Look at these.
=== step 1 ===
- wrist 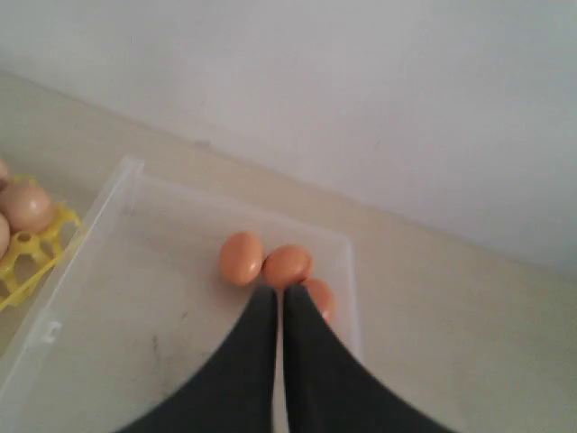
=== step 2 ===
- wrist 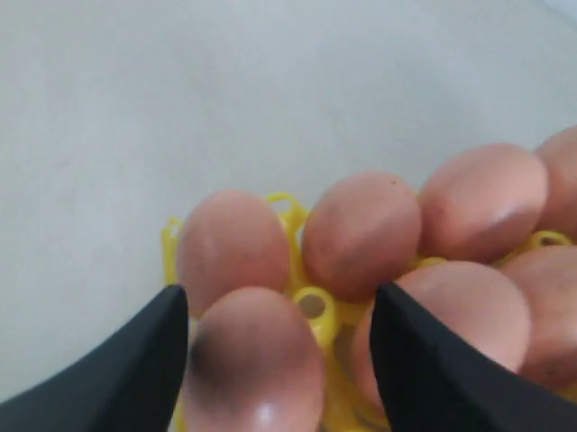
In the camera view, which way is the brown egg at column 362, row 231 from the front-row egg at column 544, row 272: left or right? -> left
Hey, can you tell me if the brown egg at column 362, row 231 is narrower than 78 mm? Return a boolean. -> true
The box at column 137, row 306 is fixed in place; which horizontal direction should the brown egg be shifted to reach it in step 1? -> left
